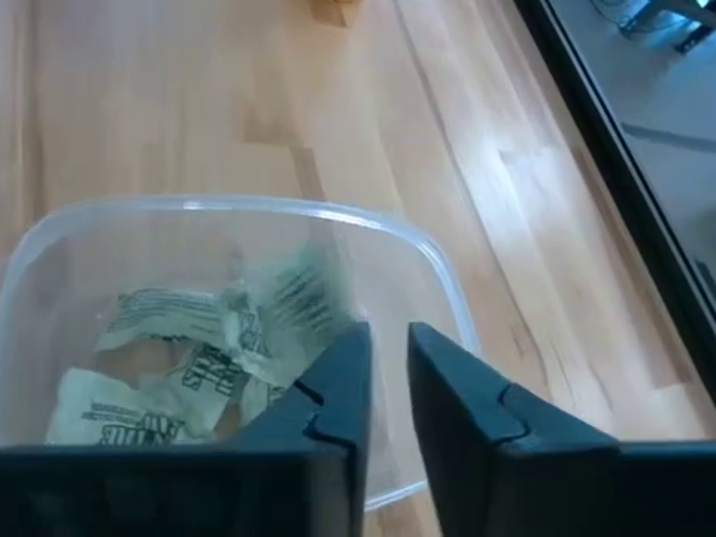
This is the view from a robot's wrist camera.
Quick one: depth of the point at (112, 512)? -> Its depth is about 3.6 centimetres.
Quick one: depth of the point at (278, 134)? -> Its depth is about 23.8 centimetres.
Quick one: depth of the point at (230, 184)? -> Its depth is about 21.4 centimetres.
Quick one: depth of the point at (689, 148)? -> Its depth is about 231.9 centimetres.
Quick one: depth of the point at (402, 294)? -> Its depth is about 22.7 centimetres.
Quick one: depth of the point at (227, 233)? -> Its depth is about 20.1 centimetres.
